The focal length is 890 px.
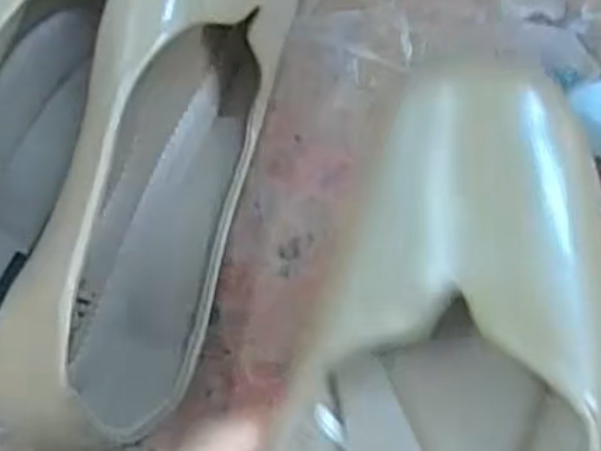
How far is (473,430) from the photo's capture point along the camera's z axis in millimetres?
250

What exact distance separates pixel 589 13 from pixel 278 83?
0.132m

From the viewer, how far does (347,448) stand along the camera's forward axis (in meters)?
0.260

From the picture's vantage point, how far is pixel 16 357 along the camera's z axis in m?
0.304

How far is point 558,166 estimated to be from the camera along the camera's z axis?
0.236 m

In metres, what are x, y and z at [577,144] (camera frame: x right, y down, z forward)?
(0.073, -0.021, 0.235)

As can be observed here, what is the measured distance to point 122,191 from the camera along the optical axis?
1.133ft

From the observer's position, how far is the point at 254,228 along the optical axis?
36.7cm

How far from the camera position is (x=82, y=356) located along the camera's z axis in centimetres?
35.3

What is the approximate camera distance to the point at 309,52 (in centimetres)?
37.6

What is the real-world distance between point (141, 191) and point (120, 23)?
75 mm

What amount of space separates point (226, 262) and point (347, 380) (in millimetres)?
116

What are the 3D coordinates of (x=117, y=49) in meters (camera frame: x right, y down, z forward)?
(-0.062, -0.059, 0.301)

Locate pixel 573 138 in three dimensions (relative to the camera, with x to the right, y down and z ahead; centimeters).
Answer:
(7.2, -2.3, 23.6)

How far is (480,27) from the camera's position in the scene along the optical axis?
0.373 metres

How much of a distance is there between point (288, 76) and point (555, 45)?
111mm
